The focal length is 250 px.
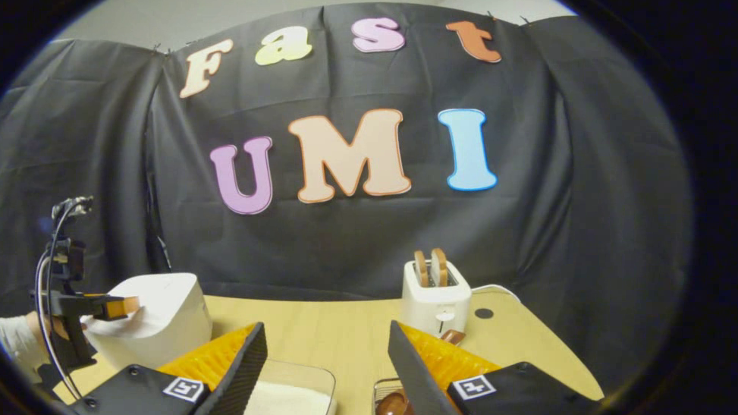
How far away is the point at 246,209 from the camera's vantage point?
0.800 metres

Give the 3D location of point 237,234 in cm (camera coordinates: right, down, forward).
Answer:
(-48.6, 11.0, 81.5)

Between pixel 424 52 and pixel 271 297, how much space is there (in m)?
1.226

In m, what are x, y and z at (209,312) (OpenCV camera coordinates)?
(-0.469, 0.352, 0.557)

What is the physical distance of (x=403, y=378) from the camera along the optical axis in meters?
0.100

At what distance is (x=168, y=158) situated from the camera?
28.71 inches

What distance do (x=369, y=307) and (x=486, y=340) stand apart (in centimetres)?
34.6

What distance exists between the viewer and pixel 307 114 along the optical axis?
0.764m

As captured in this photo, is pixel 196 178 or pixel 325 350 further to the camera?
pixel 196 178

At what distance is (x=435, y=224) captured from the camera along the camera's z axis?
0.774 m

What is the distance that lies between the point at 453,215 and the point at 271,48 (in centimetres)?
99.9

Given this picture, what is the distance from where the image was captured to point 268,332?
498 millimetres

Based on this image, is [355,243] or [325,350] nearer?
[325,350]

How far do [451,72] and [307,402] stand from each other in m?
1.118

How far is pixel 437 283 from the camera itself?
1.622 ft

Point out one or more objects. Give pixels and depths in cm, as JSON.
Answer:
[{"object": "white toaster", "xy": [435, 299], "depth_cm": 41.1}, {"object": "wooden table", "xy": [331, 329], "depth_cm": 53.2}]

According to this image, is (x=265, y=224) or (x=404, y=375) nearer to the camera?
(x=404, y=375)

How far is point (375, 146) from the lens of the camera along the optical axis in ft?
2.524
